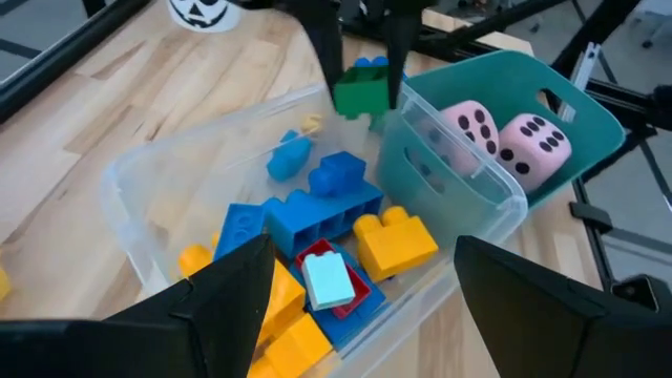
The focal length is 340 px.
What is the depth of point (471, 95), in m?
0.481
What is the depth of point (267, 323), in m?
0.249
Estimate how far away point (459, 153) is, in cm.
29.1
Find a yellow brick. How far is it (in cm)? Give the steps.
Location: (396, 240)
Edge pixels: (357, 253), (425, 227)
Span in pixels = √((425 − 357)² + (253 − 227)²) = 73 px
True span ≈ 7.0 cm
Depth = focal length × true span ÷ span in pixels = 340 × 7.0 ÷ 73 = 32.6 cm
